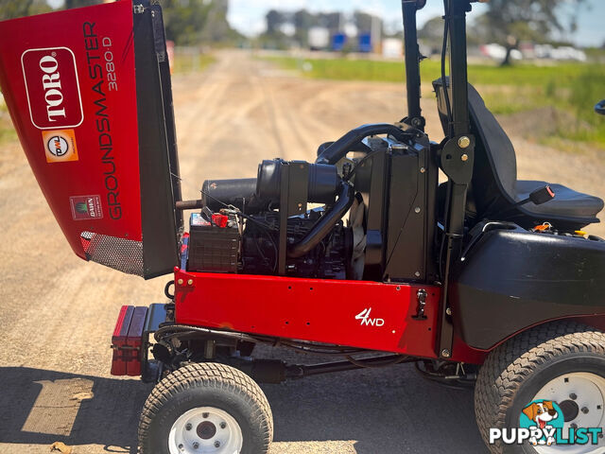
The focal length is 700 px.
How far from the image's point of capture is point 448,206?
3.54 m

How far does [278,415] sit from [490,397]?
4.34 feet

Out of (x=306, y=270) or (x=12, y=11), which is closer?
(x=306, y=270)

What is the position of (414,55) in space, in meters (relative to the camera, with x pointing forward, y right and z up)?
(4.42, 0.70, 1.08)

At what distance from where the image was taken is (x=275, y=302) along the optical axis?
3578 millimetres

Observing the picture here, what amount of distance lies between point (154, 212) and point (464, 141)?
5.23 feet

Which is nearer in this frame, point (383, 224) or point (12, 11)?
point (383, 224)

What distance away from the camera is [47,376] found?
15.2ft

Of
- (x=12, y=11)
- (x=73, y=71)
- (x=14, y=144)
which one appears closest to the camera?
(x=73, y=71)

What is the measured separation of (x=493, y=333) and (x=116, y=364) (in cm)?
203

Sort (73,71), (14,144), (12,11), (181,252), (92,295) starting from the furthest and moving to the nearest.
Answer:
1. (12,11)
2. (14,144)
3. (92,295)
4. (181,252)
5. (73,71)

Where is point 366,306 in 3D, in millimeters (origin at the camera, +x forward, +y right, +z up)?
(3580, 325, -407)

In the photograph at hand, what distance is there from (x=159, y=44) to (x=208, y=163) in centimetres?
904

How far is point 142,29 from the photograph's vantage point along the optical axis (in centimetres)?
337

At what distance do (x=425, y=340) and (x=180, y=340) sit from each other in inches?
52.2

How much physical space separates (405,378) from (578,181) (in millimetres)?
8989

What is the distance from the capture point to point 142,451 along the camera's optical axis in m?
3.48

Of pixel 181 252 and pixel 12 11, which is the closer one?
pixel 181 252

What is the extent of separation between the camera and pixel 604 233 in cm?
862

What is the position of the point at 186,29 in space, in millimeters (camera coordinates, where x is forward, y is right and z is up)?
(56844, -9361, 15933)

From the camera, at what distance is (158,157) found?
11.6 feet

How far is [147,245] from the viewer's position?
366 cm

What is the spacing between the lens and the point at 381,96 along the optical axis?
87.5ft
